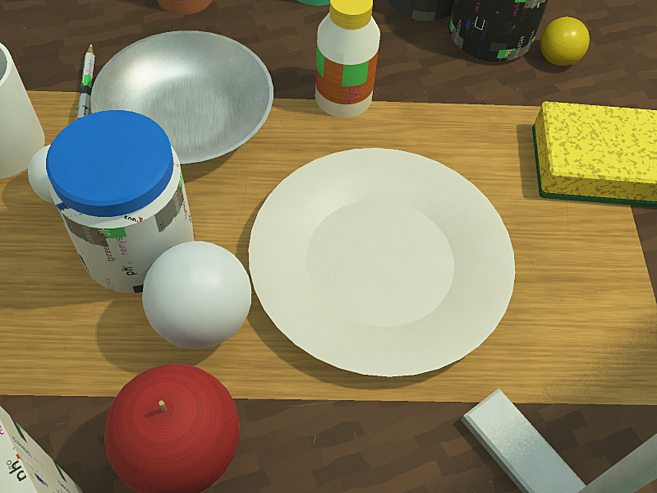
Depth reading at the ball at (x=564, y=41)? [cm]
approx. 59.3cm

Could you estimate how far the pencil at (x=86, y=84) is from the camera? [cm]
approx. 57.8cm

Which is the more distant of the plate at (x=381, y=262) and the surface at (x=145, y=117)?
the plate at (x=381, y=262)

Between the surface at (x=540, y=435) and the surface at (x=555, y=116), which is at greater depth?
the surface at (x=555, y=116)

How much distance separates the camera from the surface at (x=13, y=66)? [cm]
approx. 49.4cm

Distance of the surface at (x=254, y=71) from the lens? [cm]
approx. 57.3cm

Would you say the surface at (x=356, y=112) lies more than 80cm from where the camera is? (yes/no)
no

